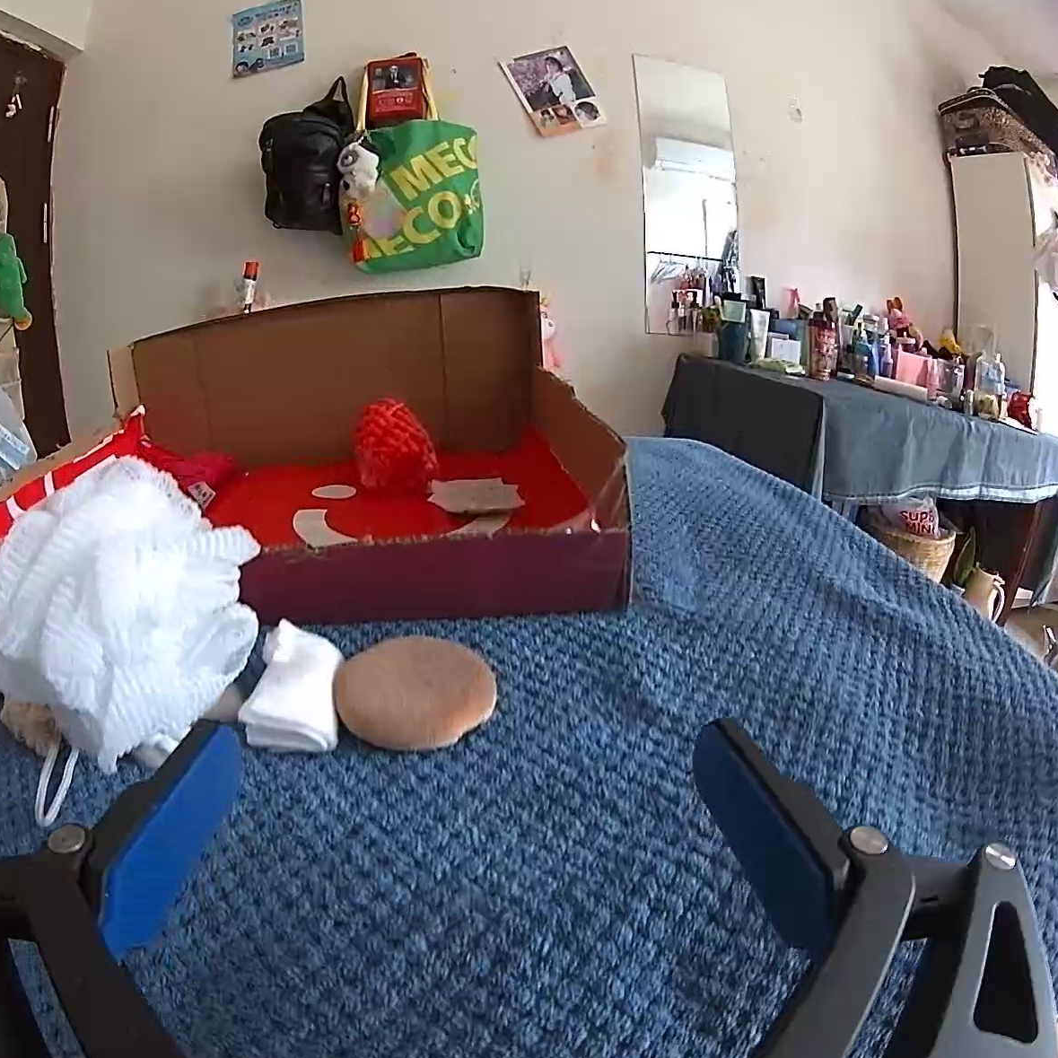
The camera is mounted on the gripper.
### Estimate the camera's range to the blue blanket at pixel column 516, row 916. (Unit: centimeters) Number only.
10.7

### Measure the width of the brown sponge from the image. (Unit: centimeters) Number only.
5.4

### Find the depth of the brown sponge. (Unit: centimeters) Number only.
17.5

### Distance from the blue blanket at pixel column 516, row 916 to the brown sponge at pixel column 411, row 694? (Unit: centimeters) Number only.
8.3

